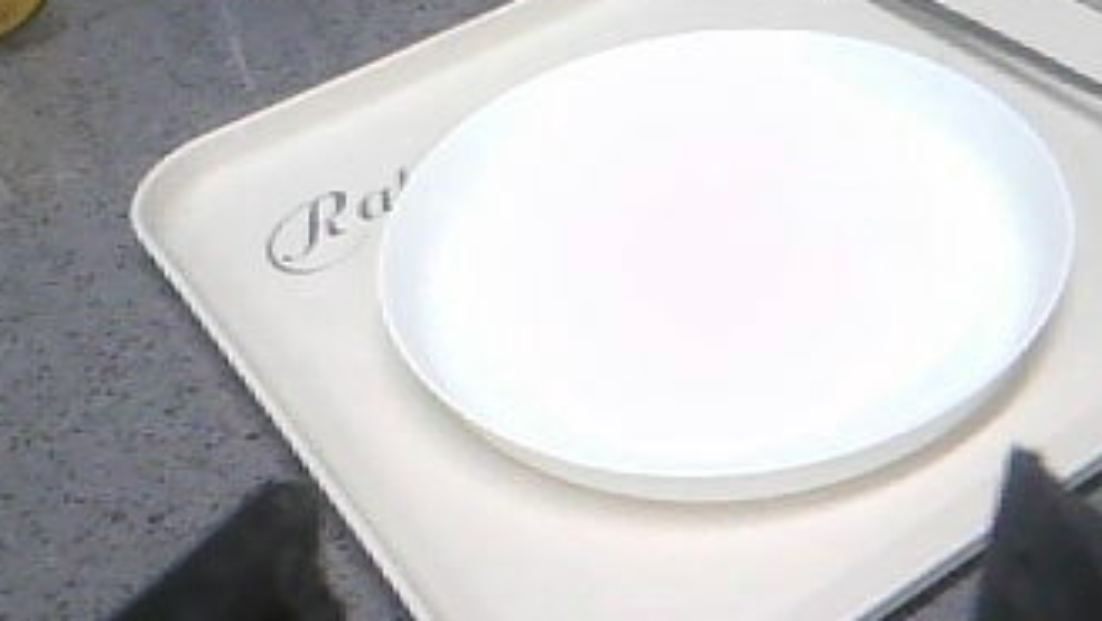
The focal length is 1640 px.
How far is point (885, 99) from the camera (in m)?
0.489
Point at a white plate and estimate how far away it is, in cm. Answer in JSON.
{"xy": [717, 263], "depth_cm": 45.1}
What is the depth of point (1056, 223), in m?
0.428
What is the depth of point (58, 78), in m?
0.574
